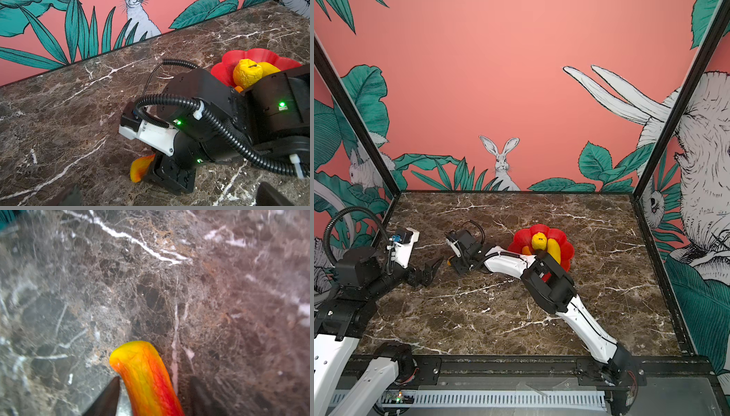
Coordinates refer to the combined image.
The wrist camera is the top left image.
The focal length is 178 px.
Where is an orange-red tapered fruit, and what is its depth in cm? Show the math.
Location: (140, 169)
Opposite edges: (132, 181), (146, 156)
Apparent span = sqrt((146 - 132)**2 + (181 - 156)**2) = 29 px
True span ~ 5.1 cm
Depth = focal length * true span / apparent span = 178 * 5.1 / 29 = 31.3 cm
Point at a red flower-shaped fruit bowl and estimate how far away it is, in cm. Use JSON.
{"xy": [224, 61], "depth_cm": 50.5}
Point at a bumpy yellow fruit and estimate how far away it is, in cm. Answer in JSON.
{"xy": [247, 71], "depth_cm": 43.3}
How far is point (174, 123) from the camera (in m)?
0.18
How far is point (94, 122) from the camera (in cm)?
43.1
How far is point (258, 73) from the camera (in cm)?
43.1
